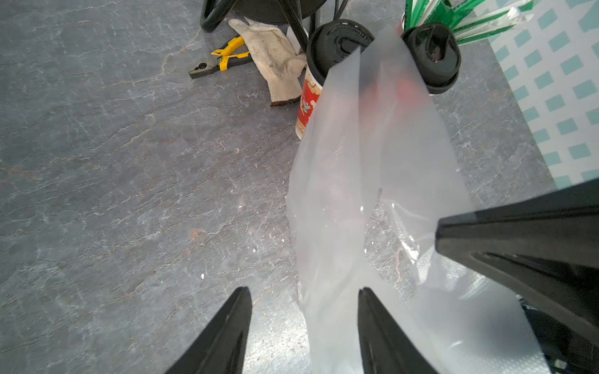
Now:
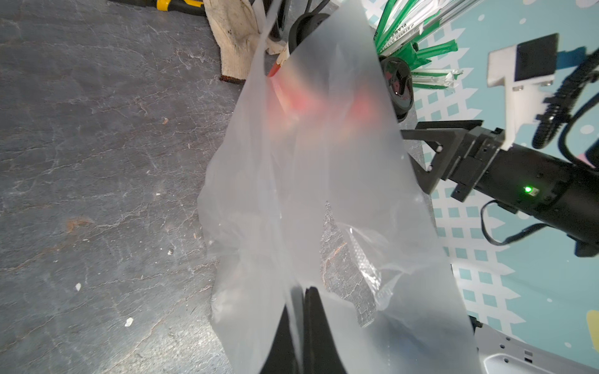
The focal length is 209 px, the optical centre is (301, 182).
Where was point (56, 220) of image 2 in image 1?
[185, 232]
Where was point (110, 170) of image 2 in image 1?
[209, 194]
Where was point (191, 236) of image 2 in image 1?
[268, 236]
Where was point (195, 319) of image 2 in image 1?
[280, 303]
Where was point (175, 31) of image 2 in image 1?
[234, 81]
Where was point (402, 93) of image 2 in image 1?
[444, 56]
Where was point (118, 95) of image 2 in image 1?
[206, 141]
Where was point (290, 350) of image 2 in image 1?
on the gripper
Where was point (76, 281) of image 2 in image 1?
[201, 272]
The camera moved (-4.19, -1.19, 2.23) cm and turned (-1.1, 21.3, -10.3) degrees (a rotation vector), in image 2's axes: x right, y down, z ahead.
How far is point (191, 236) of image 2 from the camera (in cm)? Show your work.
Match in image 1: (268, 236)
Lens distortion: small
Without the rotation = (268, 236) rotated by (1.1, -21.3, 10.3) degrees = (169, 224)
Shift in x = 169 - 191 = -22 px
Pixels from centre = 169 - 301 = -132 px
Depth = (focal length * move right - pixels from centre * move ahead) / shift = (209 * (-4.19) - (-132) * 2.23) / (-22) = (-875.71 - (-294.36)) / (-22) = -581.35 / (-22) = 26.4 cm
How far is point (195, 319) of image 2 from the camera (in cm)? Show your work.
Match in image 1: (280, 303)
Lens distortion: small, but non-square pixels can throw off triangulation
Estimated depth ~ 26.0 cm
